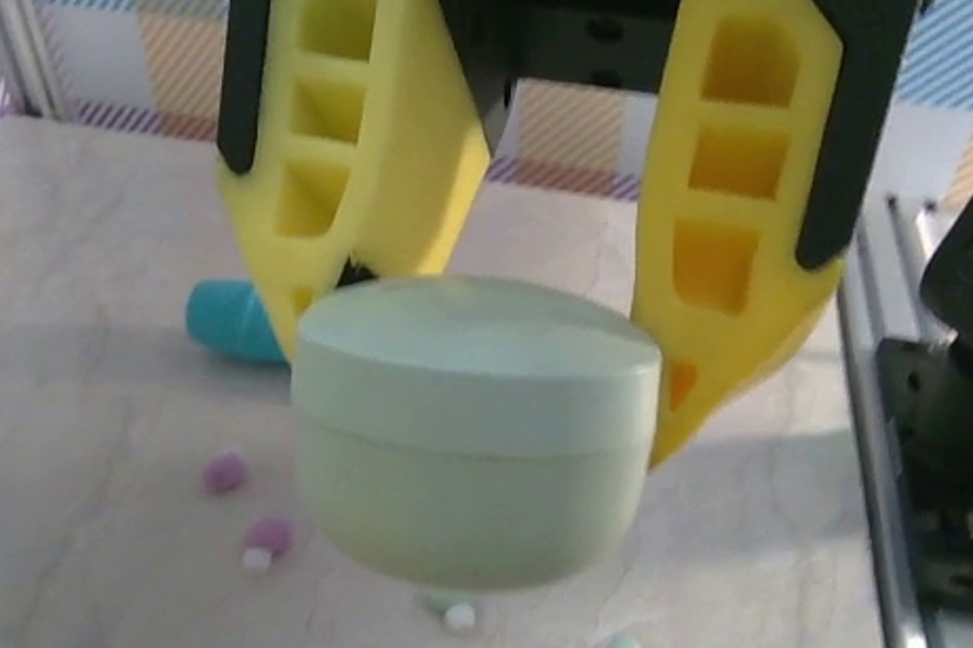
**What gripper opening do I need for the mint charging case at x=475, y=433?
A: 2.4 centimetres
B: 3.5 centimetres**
B: 3.5 centimetres

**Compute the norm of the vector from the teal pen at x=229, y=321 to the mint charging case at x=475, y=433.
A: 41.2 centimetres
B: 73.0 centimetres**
A: 41.2 centimetres

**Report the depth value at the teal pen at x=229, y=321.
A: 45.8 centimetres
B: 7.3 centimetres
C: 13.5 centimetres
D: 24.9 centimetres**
A: 45.8 centimetres

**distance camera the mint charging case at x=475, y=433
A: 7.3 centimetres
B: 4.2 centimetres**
A: 7.3 centimetres

